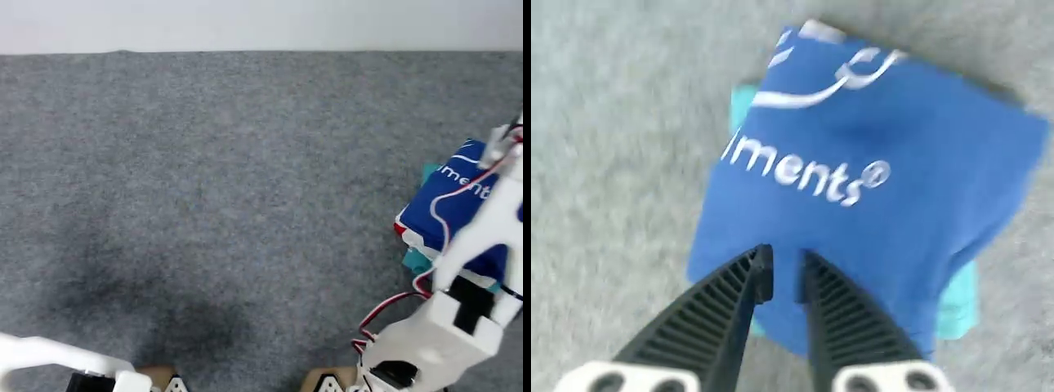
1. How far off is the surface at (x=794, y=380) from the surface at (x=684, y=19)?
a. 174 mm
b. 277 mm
b
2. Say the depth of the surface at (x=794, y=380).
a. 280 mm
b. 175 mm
a
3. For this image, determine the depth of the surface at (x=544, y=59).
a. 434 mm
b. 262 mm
b
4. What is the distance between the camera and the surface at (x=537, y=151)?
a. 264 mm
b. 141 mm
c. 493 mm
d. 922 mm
a
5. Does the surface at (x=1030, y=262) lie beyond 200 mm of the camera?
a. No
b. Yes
b
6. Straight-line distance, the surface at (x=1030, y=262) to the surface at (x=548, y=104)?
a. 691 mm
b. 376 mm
b
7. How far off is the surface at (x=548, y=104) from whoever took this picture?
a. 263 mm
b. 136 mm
a
